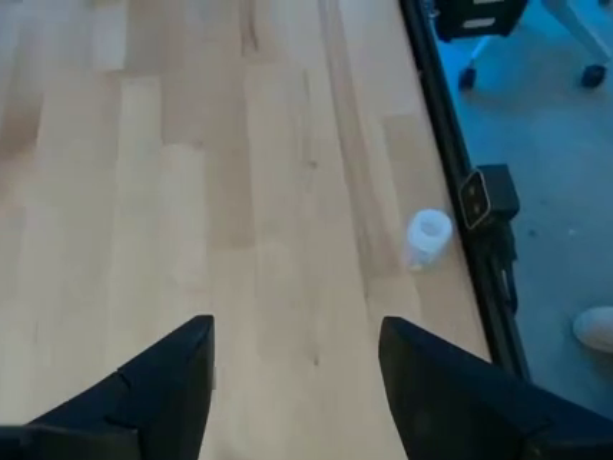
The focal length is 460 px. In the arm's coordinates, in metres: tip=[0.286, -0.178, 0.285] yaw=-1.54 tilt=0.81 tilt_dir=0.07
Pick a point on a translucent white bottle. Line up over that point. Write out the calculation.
Translucent white bottle: pixel (428, 237)
Spot straight below the gripper: (286, 447)
Offset right in the picture: about 0.118 m
Offset up in the picture: about 0.149 m
Picture right, in the arm's axes = (cos(yaw), sin(yaw)) = (cos(-1.54), sin(-1.54)) = (0.031, -1.000)
Picture up, in the arm's axes = (-sin(yaw), cos(yaw)) = (1.000, 0.031)
Move = offset right * picture right + offset up * picture up = 0.118 * (0.031, -1.000) + 0.149 * (1.000, 0.031) = (0.153, -0.113) m
Target = tip + move = (0.286, -0.178) + (0.153, -0.113) = (0.439, -0.291) m
Length of the move = sqrt(0.153^2 + (-0.113)^2) = 0.190 m
Lined up already (within 0.02 m)? 0.190 >= 0.02, so no
